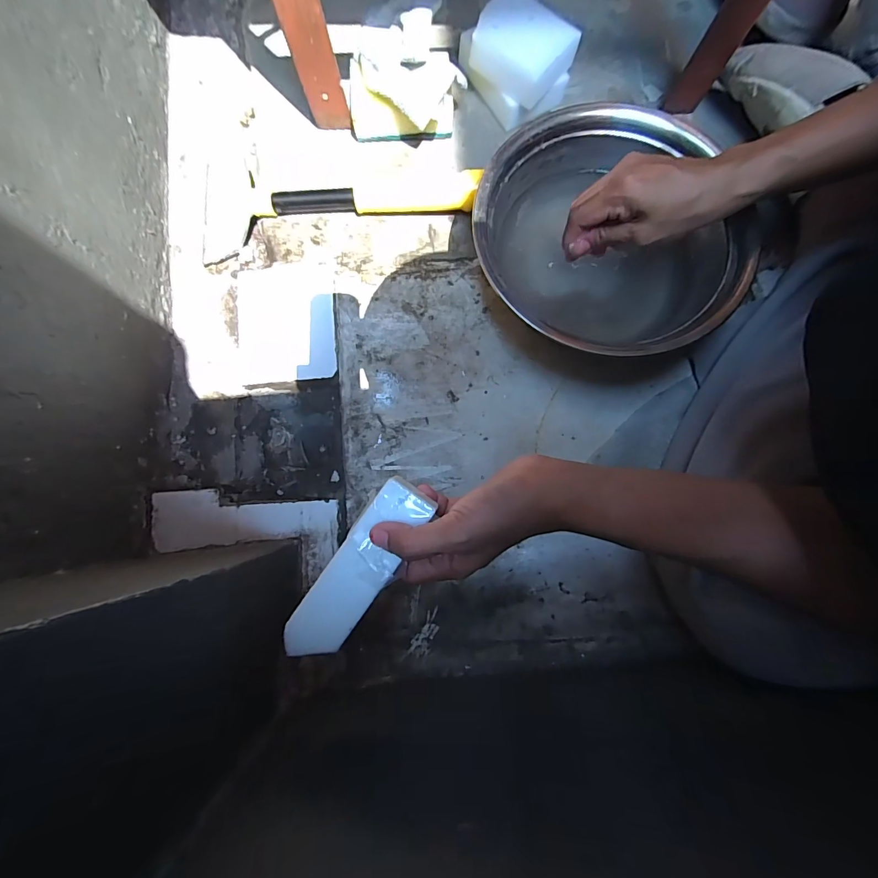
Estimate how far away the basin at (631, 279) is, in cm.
38.3
